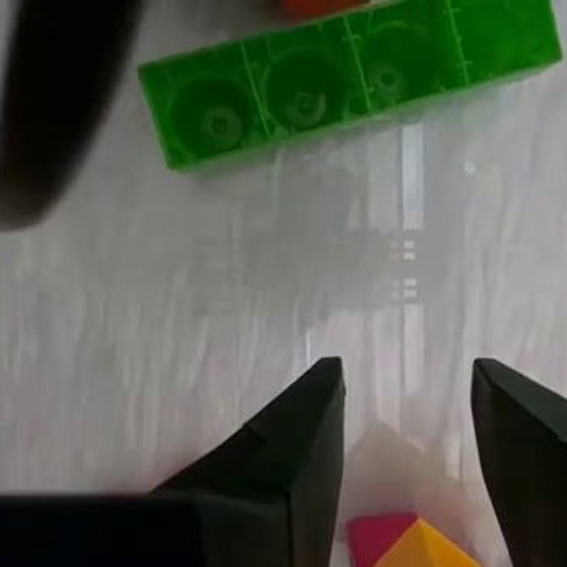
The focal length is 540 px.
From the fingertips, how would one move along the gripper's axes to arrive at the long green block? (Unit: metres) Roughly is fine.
0.03 m left, 0.06 m up, 0.08 m forward.

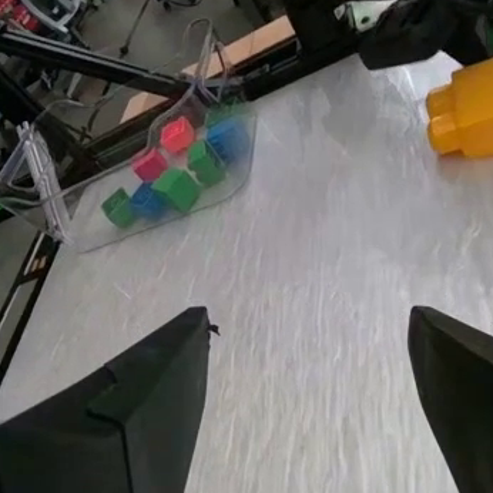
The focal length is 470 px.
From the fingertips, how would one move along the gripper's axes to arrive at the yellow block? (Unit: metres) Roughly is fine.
0.13 m right, 0.03 m up, 0.22 m forward.

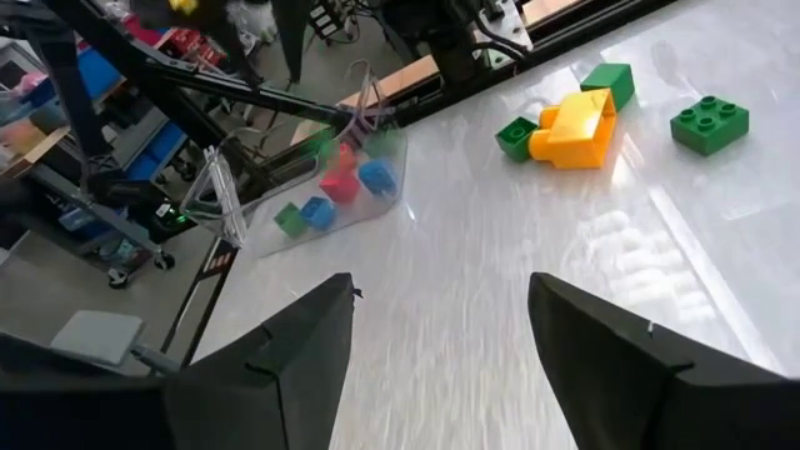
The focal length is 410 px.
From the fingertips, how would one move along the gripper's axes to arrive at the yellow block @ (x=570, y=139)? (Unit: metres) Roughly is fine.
0.13 m right, 0.00 m up, 0.23 m forward.

